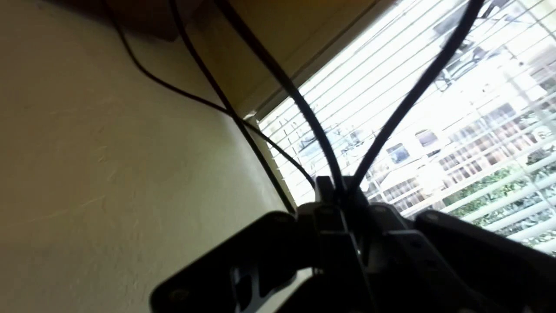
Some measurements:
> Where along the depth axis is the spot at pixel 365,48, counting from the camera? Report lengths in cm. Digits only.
55.0
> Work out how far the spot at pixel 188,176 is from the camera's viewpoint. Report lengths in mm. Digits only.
444
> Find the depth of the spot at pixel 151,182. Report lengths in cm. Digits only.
38.6
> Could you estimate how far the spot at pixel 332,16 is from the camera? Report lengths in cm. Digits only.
52.7
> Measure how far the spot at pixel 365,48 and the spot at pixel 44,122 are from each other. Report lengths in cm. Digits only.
47.3
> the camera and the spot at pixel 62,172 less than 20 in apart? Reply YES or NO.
YES
